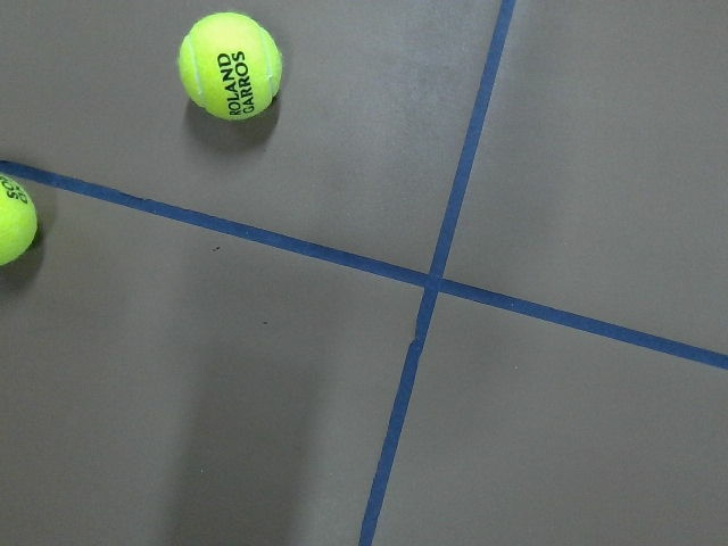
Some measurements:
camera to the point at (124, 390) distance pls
Roughly 0.375 m.

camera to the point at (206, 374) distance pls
Roughly 0.376 m.

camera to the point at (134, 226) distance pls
Roughly 0.385 m.

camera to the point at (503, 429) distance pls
Roughly 0.371 m.

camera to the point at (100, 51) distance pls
Roughly 0.397 m.

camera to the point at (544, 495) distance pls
Roughly 0.367 m.

